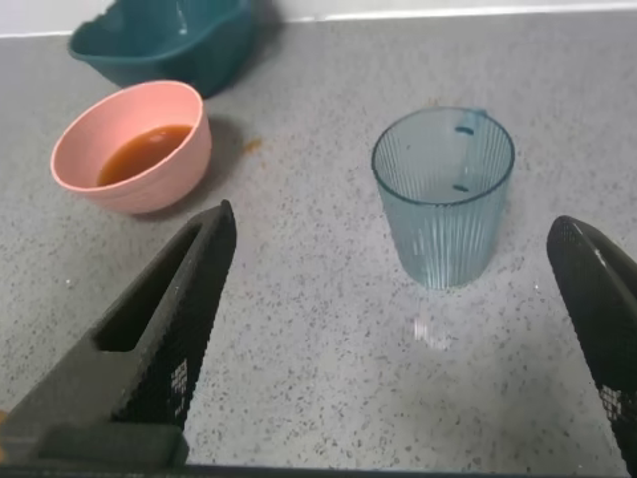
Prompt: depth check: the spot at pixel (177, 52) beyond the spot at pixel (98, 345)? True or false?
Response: True.

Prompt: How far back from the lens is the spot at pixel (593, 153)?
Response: Estimated at 0.358 metres.

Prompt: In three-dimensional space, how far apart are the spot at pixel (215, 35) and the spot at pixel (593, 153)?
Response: roughly 0.404 metres

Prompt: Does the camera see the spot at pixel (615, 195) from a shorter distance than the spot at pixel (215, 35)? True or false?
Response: True.

